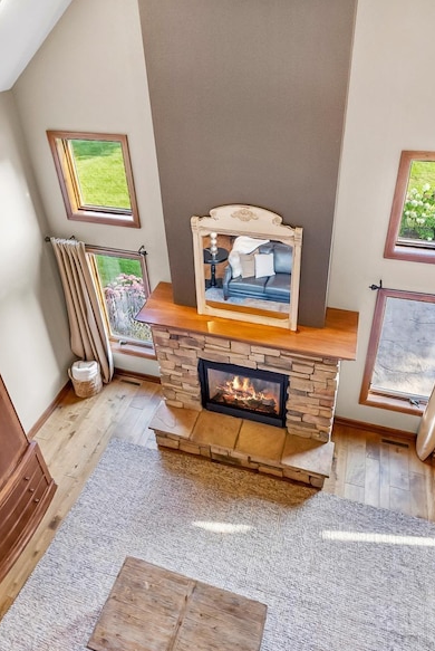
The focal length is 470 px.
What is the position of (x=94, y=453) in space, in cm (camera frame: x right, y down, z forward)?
(-127, 127, 517)

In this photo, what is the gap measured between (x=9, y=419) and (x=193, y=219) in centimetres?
224

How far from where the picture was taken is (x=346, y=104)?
311 cm

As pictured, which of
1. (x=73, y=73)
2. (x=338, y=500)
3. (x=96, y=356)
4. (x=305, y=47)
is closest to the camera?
(x=305, y=47)

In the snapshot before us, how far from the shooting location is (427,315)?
4.31 meters

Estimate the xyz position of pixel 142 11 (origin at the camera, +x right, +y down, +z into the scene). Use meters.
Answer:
(-0.53, -2.22, 3.03)

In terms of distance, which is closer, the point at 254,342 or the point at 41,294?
the point at 254,342

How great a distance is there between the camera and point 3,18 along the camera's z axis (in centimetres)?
294

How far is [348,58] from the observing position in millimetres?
2886

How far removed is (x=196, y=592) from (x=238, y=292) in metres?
2.25

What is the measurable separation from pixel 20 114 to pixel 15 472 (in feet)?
10.5

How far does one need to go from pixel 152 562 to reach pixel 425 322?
3.12m

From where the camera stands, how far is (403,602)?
4074 millimetres

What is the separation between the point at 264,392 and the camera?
15.7ft

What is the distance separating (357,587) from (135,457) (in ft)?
7.44

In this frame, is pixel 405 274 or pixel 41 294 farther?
pixel 41 294

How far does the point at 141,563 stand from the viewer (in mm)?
3897

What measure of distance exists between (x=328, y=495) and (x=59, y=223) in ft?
12.3

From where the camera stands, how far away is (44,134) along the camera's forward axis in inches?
168

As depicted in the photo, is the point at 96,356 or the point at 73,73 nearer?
the point at 73,73

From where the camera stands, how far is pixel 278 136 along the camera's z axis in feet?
10.9

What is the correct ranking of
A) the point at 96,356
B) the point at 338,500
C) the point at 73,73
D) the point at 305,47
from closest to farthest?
the point at 305,47
the point at 73,73
the point at 338,500
the point at 96,356

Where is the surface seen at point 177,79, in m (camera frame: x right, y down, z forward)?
(-0.29, -1.82, 3.26)
